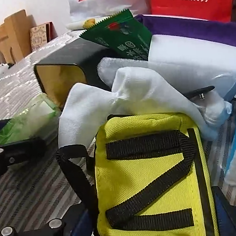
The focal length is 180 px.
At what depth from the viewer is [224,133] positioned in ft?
0.473

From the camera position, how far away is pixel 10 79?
0.353 metres

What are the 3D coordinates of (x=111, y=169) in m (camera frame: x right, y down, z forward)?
(-0.004, 0.032, 0.110)

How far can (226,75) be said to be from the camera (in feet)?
0.362

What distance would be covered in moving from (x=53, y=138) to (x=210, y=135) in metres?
0.140

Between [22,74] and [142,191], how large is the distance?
37.2 centimetres

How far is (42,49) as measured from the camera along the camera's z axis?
0.458m

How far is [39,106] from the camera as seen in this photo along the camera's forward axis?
0.567 ft

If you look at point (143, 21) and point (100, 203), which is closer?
point (100, 203)

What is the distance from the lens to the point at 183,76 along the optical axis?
0.395 ft

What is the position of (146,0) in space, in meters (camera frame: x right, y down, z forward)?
(0.066, -0.362, 0.461)

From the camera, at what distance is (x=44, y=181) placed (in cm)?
14.3

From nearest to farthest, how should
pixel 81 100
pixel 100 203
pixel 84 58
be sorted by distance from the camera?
pixel 100 203, pixel 81 100, pixel 84 58

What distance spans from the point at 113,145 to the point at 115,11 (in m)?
0.467

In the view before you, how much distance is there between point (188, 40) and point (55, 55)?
137 mm

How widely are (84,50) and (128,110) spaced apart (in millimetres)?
96

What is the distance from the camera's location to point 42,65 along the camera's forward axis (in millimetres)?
173

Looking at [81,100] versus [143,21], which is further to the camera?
[143,21]

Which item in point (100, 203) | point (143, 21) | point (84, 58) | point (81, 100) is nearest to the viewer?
point (100, 203)

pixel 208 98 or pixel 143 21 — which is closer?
pixel 208 98

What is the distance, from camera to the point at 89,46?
18.2 cm

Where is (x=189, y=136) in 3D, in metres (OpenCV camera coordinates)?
(0.047, 0.012, 0.110)

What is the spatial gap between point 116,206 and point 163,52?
110mm
